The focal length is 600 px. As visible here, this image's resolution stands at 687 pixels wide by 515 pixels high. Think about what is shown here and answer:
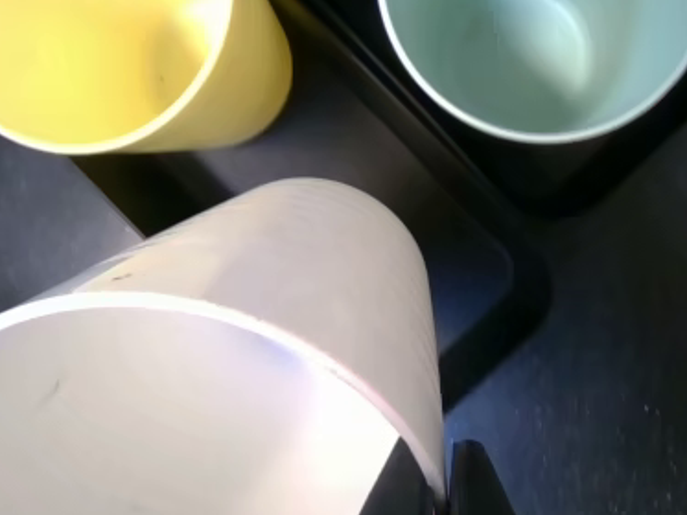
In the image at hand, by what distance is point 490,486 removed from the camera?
0.075m

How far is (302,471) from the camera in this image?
0.429ft

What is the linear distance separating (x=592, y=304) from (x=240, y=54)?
14.5 centimetres

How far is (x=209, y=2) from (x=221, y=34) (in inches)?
3.75

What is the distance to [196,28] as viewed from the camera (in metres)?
0.222

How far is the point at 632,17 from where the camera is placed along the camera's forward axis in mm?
171

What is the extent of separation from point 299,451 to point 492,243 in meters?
0.113

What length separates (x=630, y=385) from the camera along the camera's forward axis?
0.210 metres

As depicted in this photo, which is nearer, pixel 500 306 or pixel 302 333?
pixel 302 333

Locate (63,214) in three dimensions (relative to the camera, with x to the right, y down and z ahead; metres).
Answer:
(-0.104, -0.016, 0.247)

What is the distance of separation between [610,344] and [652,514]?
7.0 centimetres

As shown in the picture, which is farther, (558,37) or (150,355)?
(558,37)

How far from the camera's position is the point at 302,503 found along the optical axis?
125 mm

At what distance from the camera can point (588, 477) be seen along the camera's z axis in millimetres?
217

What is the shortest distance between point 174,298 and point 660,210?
186 mm

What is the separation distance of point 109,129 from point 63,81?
0.016m

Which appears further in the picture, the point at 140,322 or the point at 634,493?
the point at 634,493

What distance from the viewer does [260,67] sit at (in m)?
0.173

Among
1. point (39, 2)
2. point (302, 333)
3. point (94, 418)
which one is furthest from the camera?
point (39, 2)

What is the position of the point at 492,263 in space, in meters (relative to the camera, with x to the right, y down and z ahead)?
(0.055, 0.002, 0.216)

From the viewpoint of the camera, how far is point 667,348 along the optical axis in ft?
0.676

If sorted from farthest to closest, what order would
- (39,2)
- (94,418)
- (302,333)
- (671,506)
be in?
(671,506) > (39,2) > (94,418) > (302,333)

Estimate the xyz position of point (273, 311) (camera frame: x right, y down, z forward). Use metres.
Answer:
(-0.008, 0.006, 0.074)
